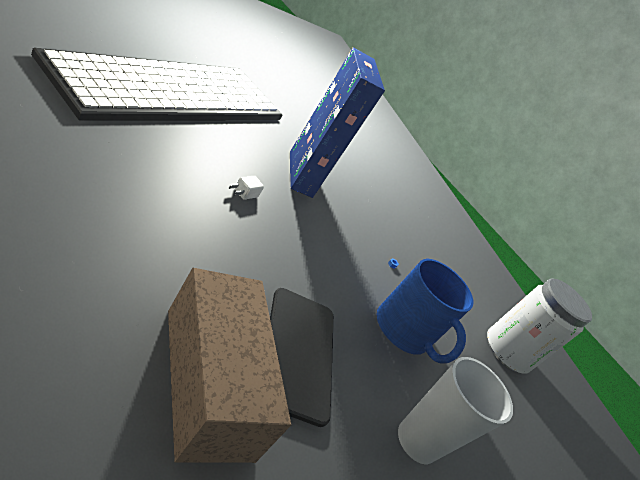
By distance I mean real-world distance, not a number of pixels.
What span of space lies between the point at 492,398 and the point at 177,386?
30.2 centimetres

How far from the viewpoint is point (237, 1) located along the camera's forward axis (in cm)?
124.0

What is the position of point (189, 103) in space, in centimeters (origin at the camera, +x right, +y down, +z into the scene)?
(-18.7, -19.6, 77.4)

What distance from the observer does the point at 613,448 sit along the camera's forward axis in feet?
2.43

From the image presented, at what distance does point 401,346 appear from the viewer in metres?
0.65

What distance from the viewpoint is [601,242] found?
2.76 metres

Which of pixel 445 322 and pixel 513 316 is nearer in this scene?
pixel 445 322

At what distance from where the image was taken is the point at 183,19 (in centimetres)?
101.3

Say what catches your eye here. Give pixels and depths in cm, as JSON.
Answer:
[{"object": "cup", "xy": [453, 414], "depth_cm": 49.3}, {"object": "phone", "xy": [304, 354], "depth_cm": 55.5}]

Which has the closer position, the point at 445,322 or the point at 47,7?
the point at 445,322

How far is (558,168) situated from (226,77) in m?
2.45

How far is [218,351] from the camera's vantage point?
0.43 meters

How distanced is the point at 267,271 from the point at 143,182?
6.99 inches

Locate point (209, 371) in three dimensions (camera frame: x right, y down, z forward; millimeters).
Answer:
(-84, 100, 411)

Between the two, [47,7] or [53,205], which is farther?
[47,7]

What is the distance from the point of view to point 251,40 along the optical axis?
3.657 feet

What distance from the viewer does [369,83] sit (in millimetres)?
685

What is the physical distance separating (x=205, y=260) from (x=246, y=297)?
122mm
